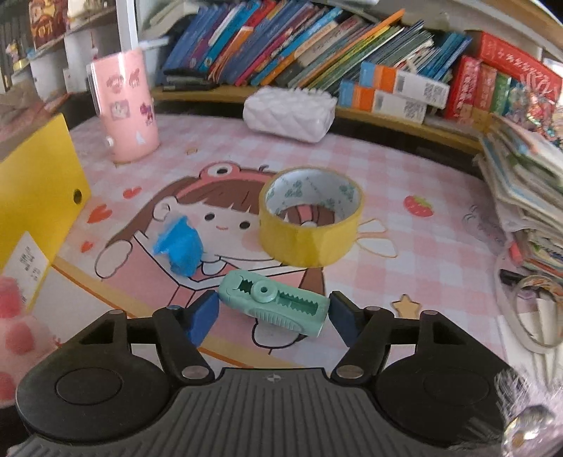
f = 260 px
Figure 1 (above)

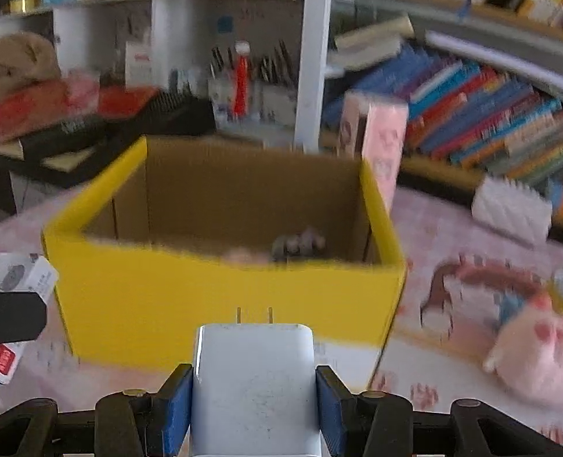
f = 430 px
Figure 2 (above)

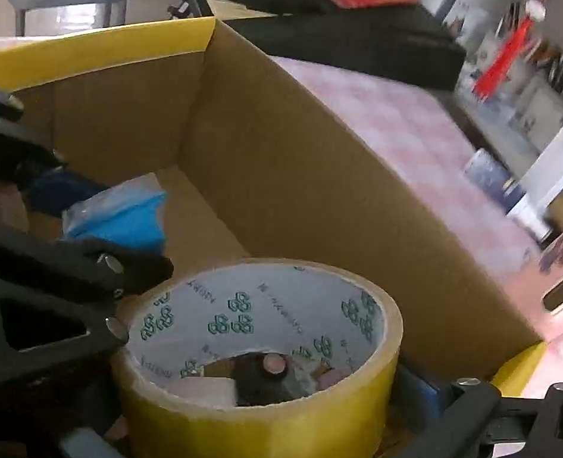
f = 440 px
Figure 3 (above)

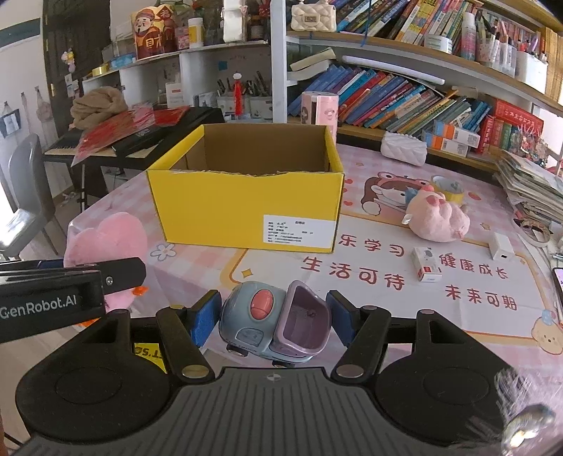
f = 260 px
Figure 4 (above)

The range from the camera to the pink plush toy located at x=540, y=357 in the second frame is 11.0 inches.
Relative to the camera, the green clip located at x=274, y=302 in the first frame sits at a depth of 5.2 inches.
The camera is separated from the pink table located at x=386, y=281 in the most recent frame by 12.0 inches.
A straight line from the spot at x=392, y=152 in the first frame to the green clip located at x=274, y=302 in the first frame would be 12.6 inches long.
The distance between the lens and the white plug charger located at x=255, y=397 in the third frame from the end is 4.8 inches.
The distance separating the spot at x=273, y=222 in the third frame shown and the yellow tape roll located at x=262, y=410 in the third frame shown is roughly 6.7 inches.
